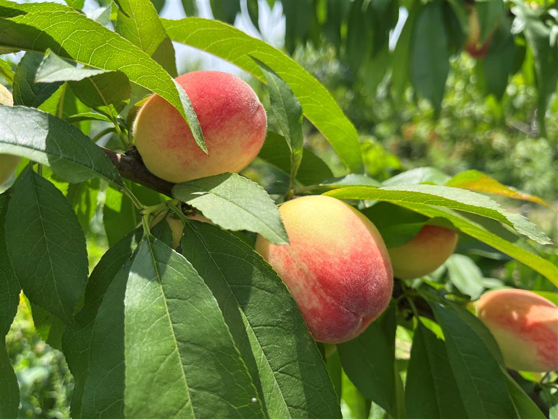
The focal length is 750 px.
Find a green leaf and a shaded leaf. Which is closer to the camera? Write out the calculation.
Green leaf: pixel (444, 201), depth ~ 31.5 cm
Shaded leaf: pixel (179, 345), depth ~ 27.3 cm
Compare the depths: 27.3 < 31.5
Answer: shaded leaf
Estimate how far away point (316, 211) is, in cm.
33.2
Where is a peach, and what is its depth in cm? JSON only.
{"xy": [332, 267], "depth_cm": 32.1}
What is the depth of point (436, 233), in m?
0.404
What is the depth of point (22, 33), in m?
0.300
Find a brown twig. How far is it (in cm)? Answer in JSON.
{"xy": [138, 170], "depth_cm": 34.3}
